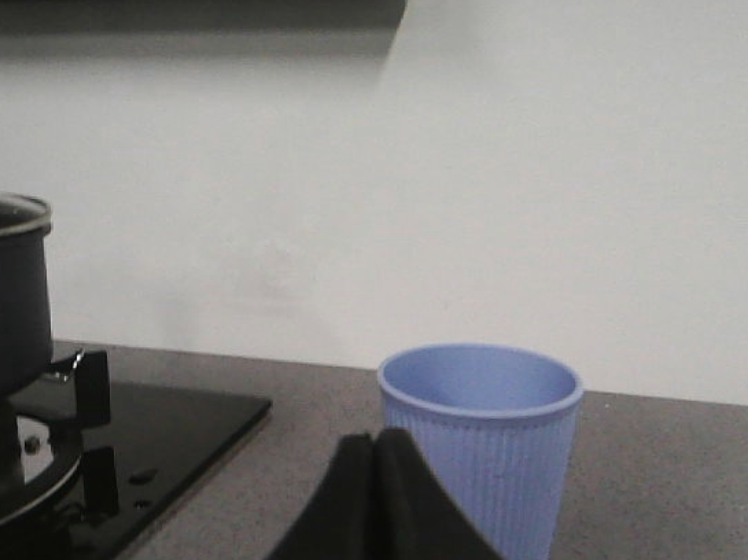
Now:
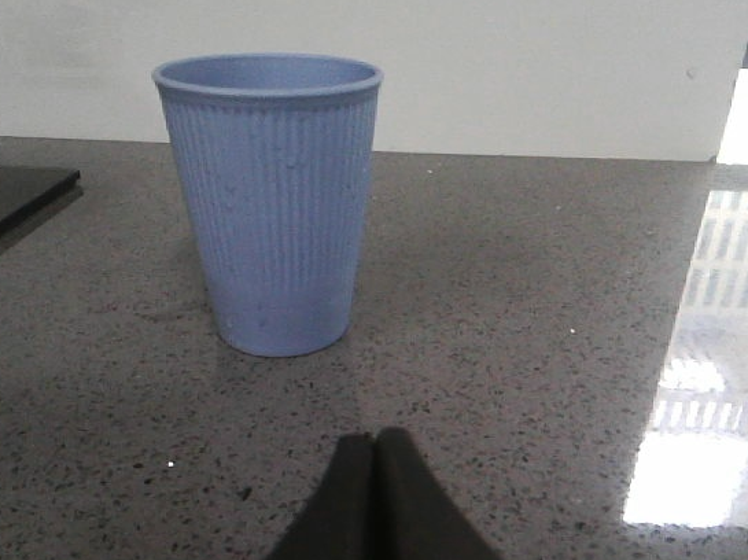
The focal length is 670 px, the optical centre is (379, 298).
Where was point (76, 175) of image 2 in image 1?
[268, 404]
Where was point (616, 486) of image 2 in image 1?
out of view
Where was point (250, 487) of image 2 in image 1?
out of view
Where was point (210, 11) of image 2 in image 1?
[394, 258]
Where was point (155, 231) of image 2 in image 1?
hidden
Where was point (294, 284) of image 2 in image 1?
out of view
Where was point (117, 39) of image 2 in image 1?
[312, 278]
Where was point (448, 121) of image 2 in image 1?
[614, 362]
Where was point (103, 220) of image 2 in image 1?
[291, 454]
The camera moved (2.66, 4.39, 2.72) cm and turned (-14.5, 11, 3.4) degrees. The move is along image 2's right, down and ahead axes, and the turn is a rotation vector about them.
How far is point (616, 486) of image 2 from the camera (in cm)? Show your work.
In image 1: out of view, so can't triangulate
Depth ≈ 21.3 cm
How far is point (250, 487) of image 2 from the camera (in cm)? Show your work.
In image 1: out of view, so can't triangulate
Depth ≈ 20.8 cm
